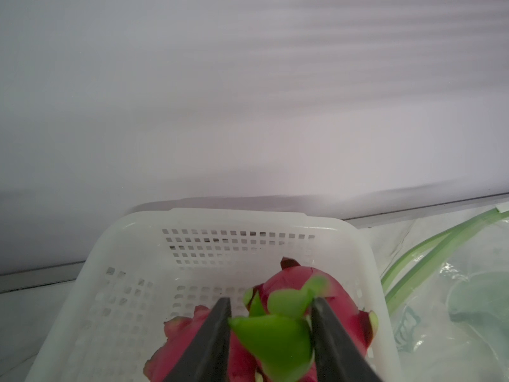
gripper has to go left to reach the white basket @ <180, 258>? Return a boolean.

True

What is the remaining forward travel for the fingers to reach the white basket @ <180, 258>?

Around 5.2 in

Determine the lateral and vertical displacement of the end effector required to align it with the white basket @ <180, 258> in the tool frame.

Left 4.4 in and down 3.8 in

